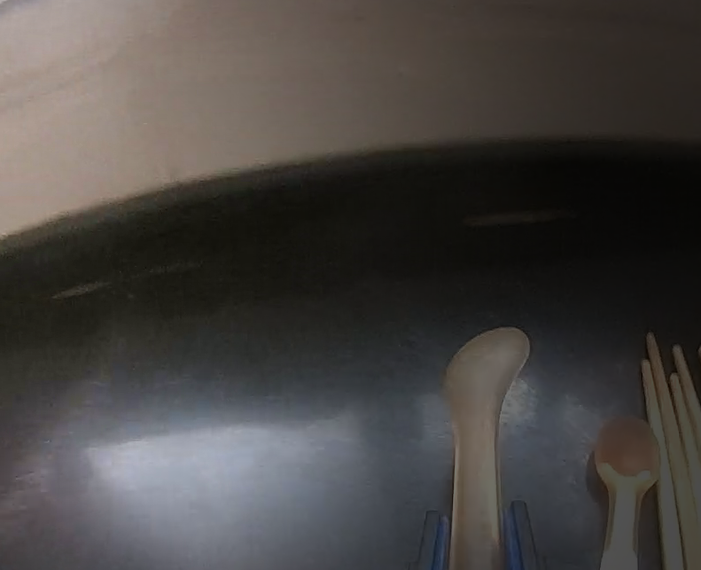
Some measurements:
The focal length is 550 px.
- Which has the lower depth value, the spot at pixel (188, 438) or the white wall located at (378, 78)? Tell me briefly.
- The spot at pixel (188, 438) is closest.
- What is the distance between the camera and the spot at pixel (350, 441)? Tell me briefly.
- Estimated at 20.4 cm.
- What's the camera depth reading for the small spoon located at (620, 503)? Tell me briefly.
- 16.1 cm or so.
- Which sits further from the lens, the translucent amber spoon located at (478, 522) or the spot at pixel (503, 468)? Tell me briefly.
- That's the spot at pixel (503, 468).
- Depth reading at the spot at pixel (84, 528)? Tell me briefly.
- About 19.0 cm from the camera.
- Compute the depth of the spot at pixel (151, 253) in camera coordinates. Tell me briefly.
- Depth: 29.8 cm.
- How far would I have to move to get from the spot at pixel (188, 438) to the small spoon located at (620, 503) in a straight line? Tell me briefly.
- Around 17.3 cm.
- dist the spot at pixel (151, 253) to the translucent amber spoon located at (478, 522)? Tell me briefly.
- My estimate is 24.6 cm.
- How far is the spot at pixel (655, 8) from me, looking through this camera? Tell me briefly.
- I'd estimate 23.0 cm.
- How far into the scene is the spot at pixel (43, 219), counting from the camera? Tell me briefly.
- Roughly 28.7 cm from the viewpoint.
